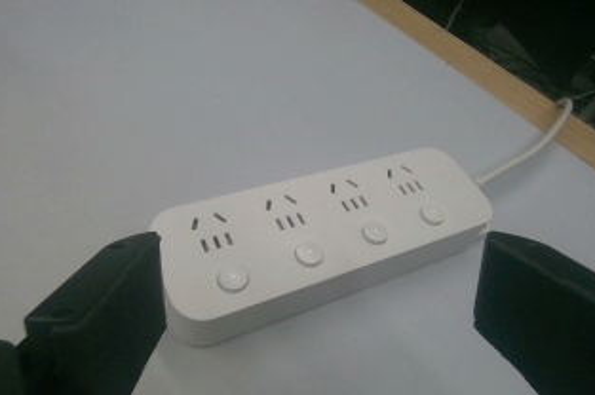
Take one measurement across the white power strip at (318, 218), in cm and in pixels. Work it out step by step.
Physical span ≈ 7.3 cm
Edges: (308, 175), (337, 297)
Span in the image = √((337 - 308)² + (297 - 175)²) = 125 px
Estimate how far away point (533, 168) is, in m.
0.336
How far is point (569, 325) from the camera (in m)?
0.074
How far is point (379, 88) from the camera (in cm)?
36.6
